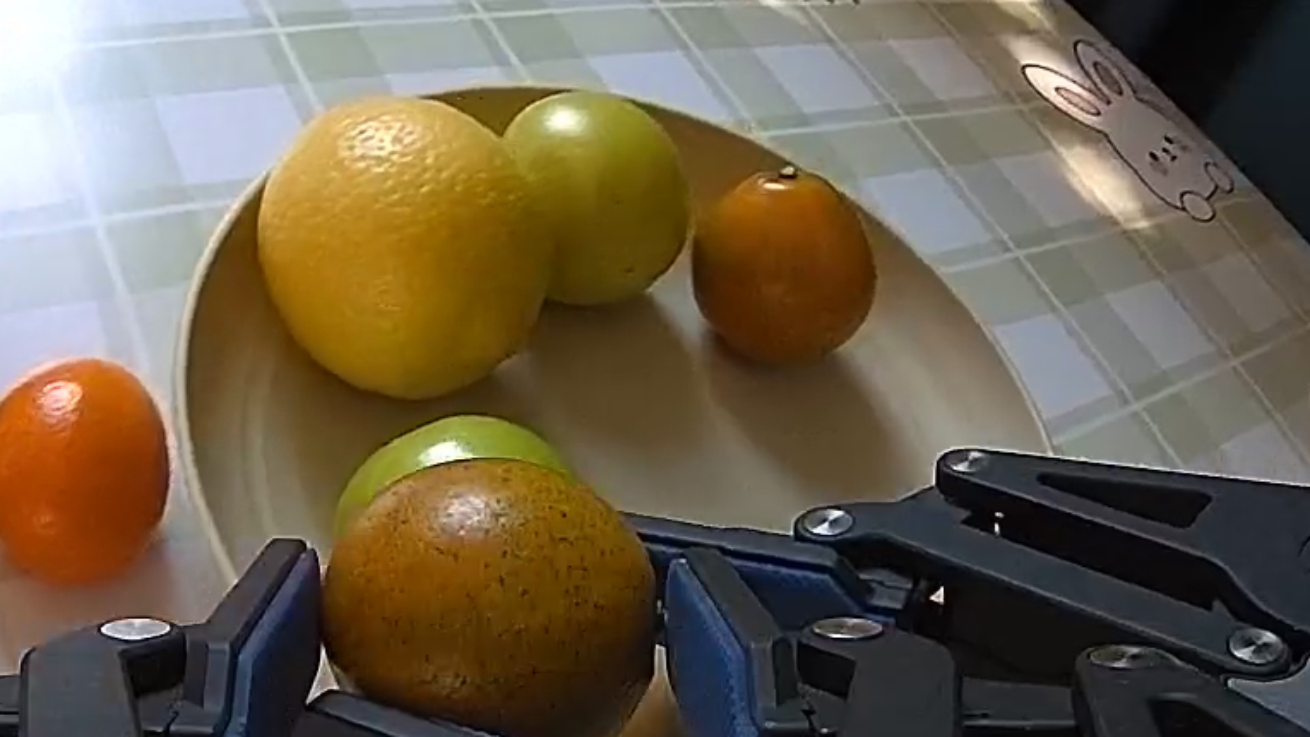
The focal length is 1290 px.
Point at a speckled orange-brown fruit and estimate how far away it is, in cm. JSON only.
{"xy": [492, 583], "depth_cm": 13.7}
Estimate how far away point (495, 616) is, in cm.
13.5
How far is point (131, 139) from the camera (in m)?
0.296
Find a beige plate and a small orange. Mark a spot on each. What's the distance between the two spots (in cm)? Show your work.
Beige plate: at (942, 383), depth ≈ 29.3 cm
Small orange: at (783, 266), depth ≈ 27.6 cm
Gap across the image ≈ 5.2 cm
Depth gap = 29.3 - 27.6 = 1.7 cm
Total distance = √(gap across the image² + depth gap²) = √(5.2² + 1.7²) = 5.5 cm
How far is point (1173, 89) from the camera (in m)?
0.547
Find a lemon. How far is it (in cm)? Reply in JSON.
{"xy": [403, 245], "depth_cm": 22.7}
